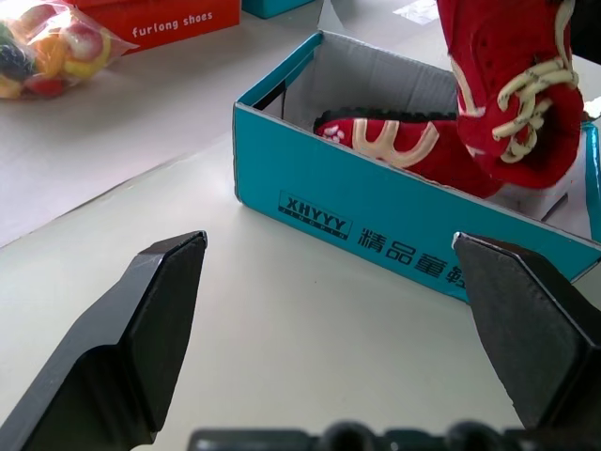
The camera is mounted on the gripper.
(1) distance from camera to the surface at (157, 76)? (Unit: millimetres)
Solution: 362 mm
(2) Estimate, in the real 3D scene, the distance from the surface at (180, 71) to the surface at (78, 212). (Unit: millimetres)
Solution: 192 mm
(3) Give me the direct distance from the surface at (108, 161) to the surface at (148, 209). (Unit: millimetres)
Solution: 63 mm
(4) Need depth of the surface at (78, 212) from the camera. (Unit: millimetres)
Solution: 252 mm
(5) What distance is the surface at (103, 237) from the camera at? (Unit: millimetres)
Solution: 242 mm
